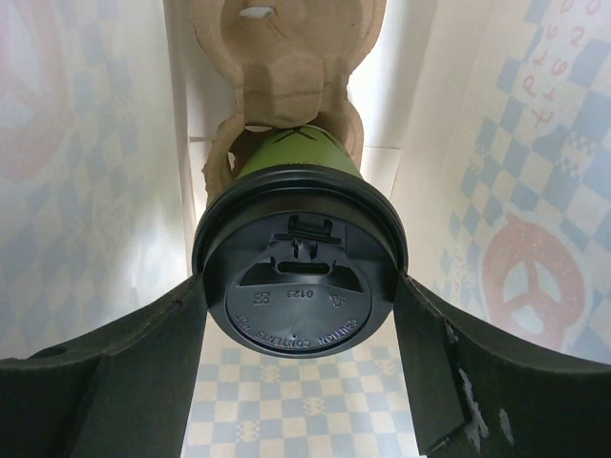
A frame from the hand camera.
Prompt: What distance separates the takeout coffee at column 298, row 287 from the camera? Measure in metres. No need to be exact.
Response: ~0.14 m.

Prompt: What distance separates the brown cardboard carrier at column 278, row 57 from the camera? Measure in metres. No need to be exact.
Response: ~0.18 m.

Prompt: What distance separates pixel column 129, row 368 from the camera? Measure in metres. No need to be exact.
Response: ~0.08 m.

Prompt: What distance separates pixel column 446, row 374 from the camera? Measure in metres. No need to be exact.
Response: ~0.09 m.

